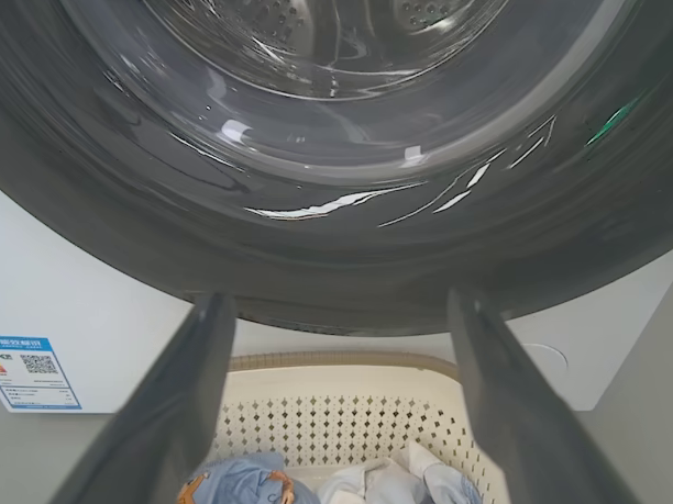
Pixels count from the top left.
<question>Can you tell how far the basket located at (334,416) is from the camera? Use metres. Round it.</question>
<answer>It's roughly 0.48 m from the lens.</answer>
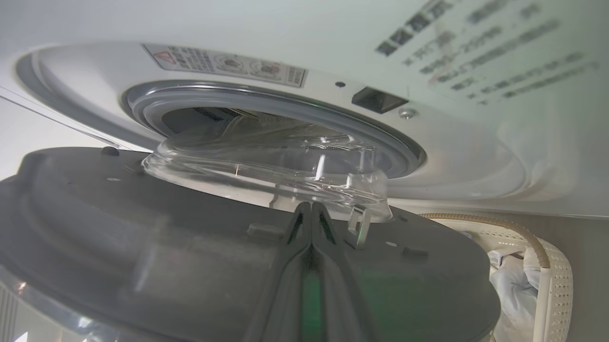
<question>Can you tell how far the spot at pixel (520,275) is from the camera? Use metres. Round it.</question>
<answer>It's roughly 0.35 m from the lens.</answer>
